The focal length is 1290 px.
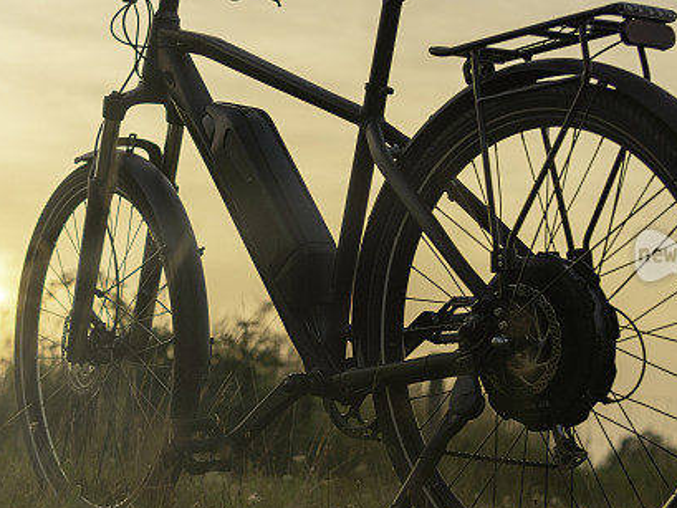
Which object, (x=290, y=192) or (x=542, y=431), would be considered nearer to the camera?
(x=542, y=431)

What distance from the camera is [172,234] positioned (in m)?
4.16

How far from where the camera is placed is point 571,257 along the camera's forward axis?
10.4 feet

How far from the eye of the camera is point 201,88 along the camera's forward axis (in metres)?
4.32

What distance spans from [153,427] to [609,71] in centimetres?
189

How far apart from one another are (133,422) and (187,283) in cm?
60

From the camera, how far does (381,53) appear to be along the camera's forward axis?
3.64 metres

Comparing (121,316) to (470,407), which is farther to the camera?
(121,316)

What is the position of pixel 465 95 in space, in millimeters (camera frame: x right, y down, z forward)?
(339, -423, 3440)

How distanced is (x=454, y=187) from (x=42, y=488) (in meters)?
1.98

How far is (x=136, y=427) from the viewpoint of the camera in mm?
4215

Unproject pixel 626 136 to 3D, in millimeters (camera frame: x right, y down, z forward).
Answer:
(692, -282, 3103)

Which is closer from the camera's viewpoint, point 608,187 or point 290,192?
point 608,187

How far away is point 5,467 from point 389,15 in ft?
7.95

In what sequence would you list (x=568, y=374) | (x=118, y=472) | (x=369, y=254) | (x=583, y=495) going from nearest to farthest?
(x=568, y=374) → (x=369, y=254) → (x=118, y=472) → (x=583, y=495)

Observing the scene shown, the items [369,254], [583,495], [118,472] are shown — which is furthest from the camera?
[583,495]

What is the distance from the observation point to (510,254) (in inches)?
129

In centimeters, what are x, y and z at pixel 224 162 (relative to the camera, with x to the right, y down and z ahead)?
(-36, -29, 405)

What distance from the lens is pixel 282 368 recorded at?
7.64 meters

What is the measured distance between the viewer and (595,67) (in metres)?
3.15

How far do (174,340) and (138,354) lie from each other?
382 millimetres

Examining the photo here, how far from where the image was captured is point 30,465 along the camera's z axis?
4.92 m

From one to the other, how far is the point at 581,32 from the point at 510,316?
0.72m
